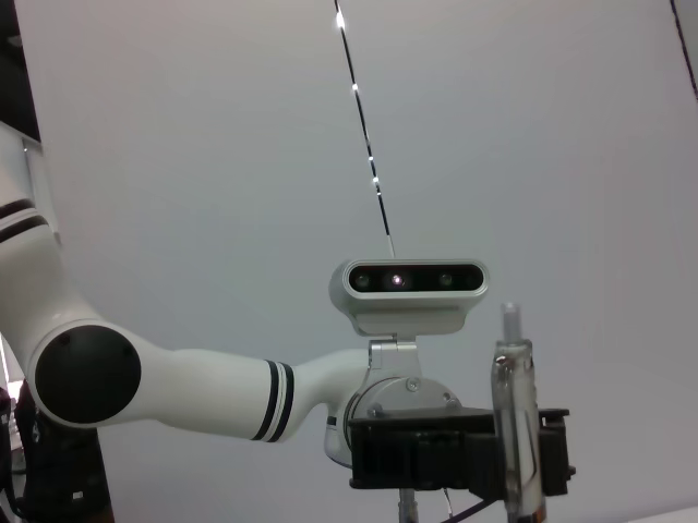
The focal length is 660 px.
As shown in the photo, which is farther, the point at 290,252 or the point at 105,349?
the point at 290,252

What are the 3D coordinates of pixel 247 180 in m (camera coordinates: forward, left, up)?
(0.810, 0.134, 0.101)

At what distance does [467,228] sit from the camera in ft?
2.638

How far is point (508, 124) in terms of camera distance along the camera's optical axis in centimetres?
80.8

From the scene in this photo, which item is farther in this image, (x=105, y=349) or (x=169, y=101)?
(x=169, y=101)

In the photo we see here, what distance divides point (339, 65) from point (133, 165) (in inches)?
11.03

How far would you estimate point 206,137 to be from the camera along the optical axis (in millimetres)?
813

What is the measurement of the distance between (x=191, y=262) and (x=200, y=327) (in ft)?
0.264

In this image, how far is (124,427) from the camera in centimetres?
80.5

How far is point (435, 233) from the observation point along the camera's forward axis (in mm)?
804

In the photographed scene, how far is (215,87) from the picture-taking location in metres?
0.816

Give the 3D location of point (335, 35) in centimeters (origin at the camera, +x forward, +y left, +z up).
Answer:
(81.7, 2.6, 28.1)

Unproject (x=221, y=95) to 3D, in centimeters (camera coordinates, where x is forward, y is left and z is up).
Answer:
(81.5, 16.5, 20.6)

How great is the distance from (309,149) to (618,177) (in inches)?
14.81

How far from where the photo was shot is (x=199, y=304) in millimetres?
804

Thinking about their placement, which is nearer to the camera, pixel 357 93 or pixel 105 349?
pixel 105 349

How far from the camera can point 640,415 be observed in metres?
0.790

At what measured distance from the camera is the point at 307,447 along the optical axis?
2.622ft

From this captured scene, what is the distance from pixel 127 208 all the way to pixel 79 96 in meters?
0.151

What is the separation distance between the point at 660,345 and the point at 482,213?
0.262m

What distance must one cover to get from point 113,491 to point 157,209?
0.345 meters
